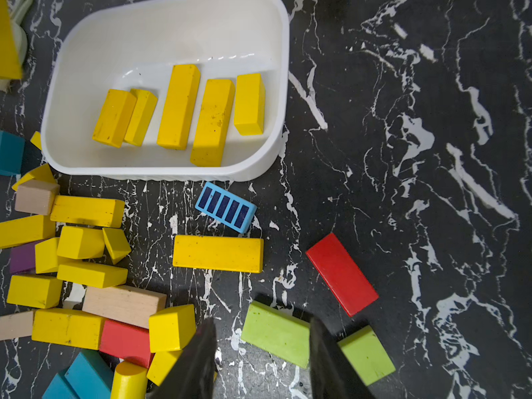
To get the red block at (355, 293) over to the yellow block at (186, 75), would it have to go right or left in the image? left
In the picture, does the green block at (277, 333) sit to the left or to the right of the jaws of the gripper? right
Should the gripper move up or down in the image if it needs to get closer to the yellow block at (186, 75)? up
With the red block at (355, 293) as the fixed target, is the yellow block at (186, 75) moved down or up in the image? down
